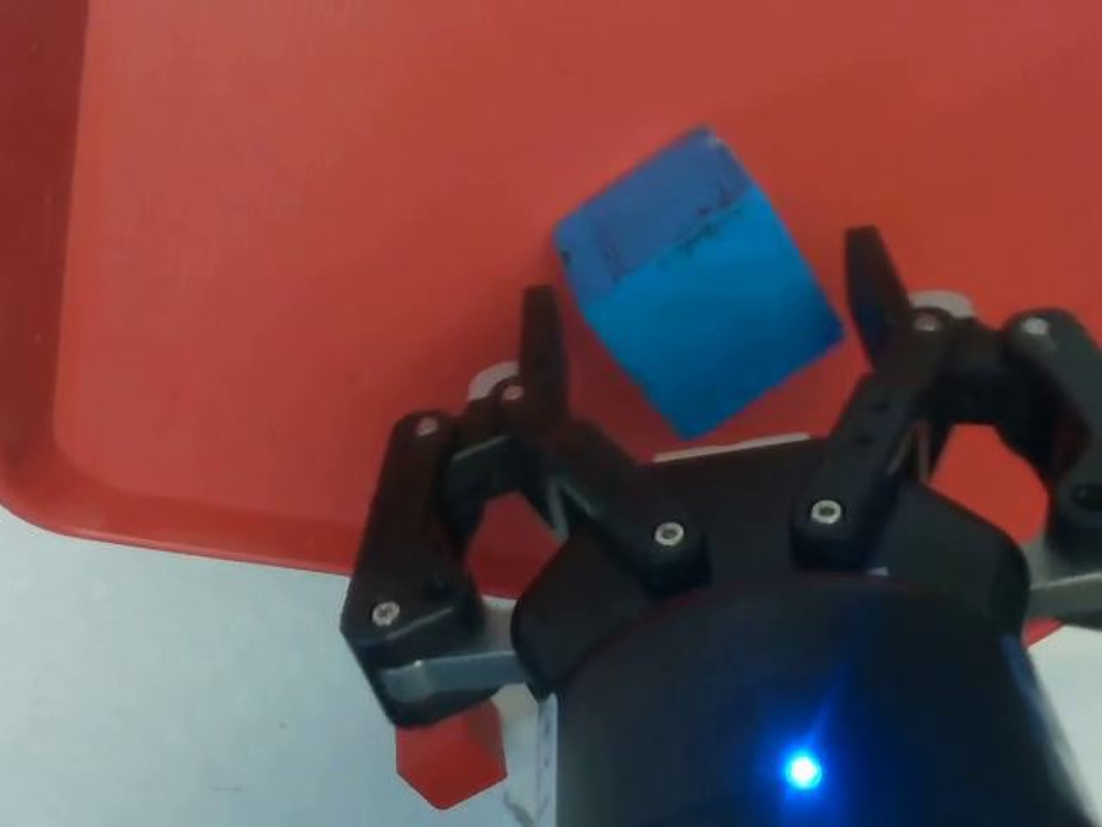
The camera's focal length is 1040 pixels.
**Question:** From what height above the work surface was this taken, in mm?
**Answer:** 260mm

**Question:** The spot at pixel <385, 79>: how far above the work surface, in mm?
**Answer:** 0mm

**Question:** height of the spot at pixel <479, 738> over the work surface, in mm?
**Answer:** 24mm

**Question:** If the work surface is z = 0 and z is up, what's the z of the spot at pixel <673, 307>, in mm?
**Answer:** 49mm

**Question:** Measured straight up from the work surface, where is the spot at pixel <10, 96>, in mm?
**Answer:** 18mm

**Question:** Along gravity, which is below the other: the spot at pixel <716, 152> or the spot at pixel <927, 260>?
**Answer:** The spot at pixel <927, 260>

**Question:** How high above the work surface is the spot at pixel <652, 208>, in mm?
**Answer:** 28mm

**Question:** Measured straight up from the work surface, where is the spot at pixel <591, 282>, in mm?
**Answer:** 39mm

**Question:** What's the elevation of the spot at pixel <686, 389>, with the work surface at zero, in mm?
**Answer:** 49mm

